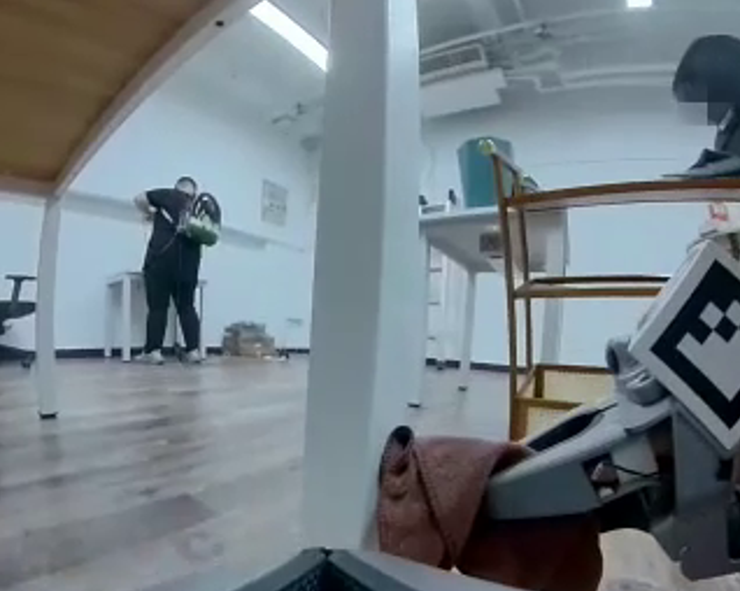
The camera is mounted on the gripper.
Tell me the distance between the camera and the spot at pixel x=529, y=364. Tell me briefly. 1075 millimeters from the camera.
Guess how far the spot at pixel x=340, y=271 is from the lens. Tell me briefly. 214 millimeters or so.
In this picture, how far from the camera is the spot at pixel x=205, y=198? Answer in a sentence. That's 2548 millimeters.
